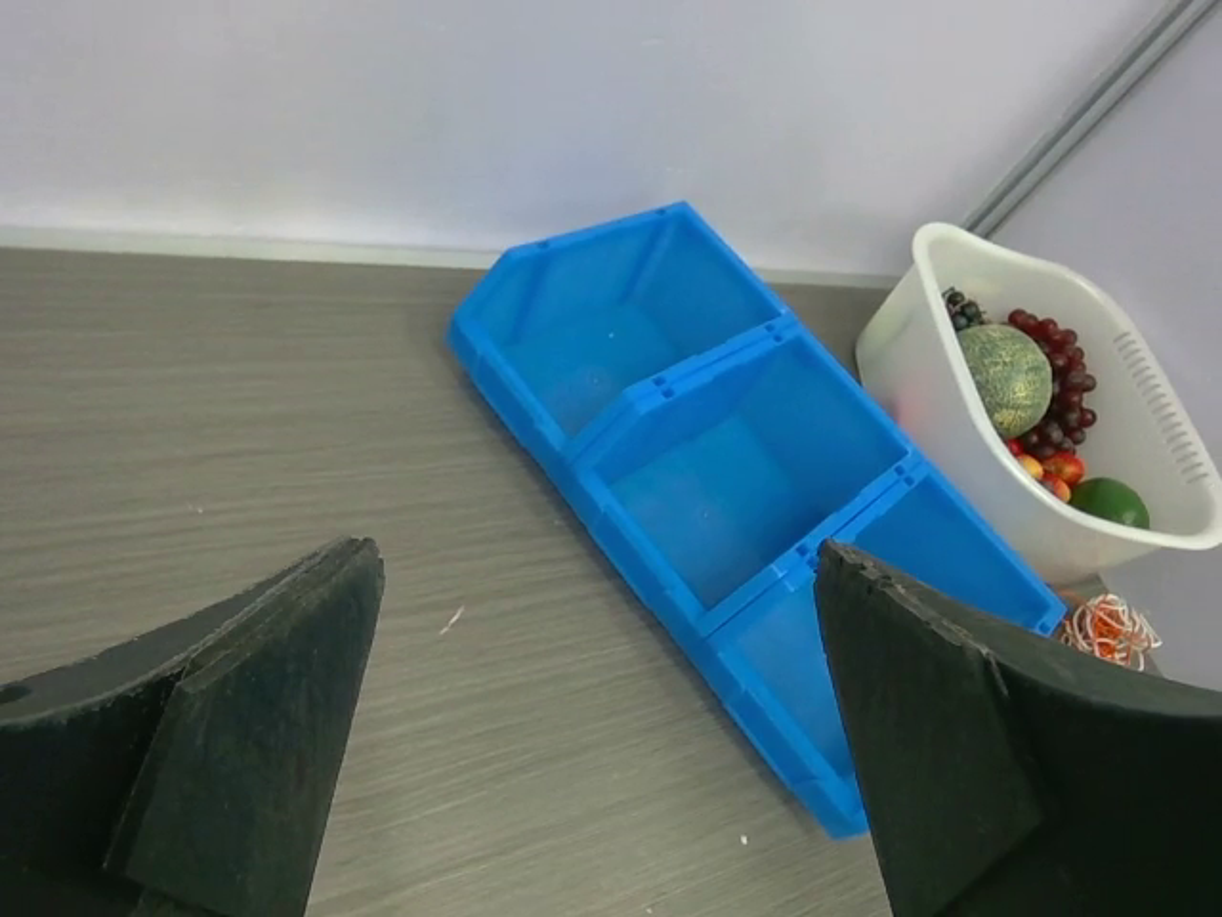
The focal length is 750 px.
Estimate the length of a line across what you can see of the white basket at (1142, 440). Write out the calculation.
Actual size ≈ 31.7 cm
Edges: (915, 264), (1175, 547)
Apparent size = √((1175 − 915)² + (547 − 264)²) = 384 px
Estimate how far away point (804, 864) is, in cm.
49.3
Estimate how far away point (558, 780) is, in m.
0.465
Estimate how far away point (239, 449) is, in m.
0.506
